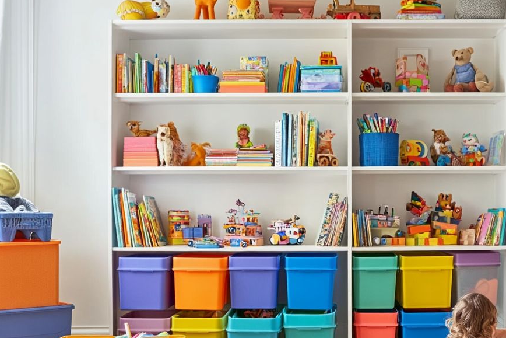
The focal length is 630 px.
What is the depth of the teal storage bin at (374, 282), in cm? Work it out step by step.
Edges: (374, 253), (374, 311)
Actual span ≈ 32.1 cm
Span in the image = 311 − 253 = 58 px
Distance from the camera = focal length × actual span ÷ span in the image = 630 × 32.1 ÷ 58 = 348.7 cm
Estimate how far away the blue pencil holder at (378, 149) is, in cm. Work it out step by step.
Edges: (359, 149), (399, 149)
Actual span ≈ 22.7 cm
Span in the image = 399 − 359 = 40 px
Distance from the camera = focal length × actual span ÷ span in the image = 630 × 22.7 ÷ 40 = 357.5 cm
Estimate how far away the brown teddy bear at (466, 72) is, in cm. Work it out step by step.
Edges: (444, 84), (493, 84)
Actual span ≈ 28.9 cm
Span in the image = 493 − 444 = 49 px
Distance from the camera = focal length × actual span ÷ span in the image = 630 × 28.9 ÷ 49 = 371.6 cm
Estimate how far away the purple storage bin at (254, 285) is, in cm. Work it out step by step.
Edges: (255, 254), (255, 309)
Actual span ≈ 30.4 cm
Span in the image = 309 − 254 = 55 px
Distance from the camera = focal length × actual span ÷ span in the image = 630 × 30.4 ÷ 55 = 348.2 cm
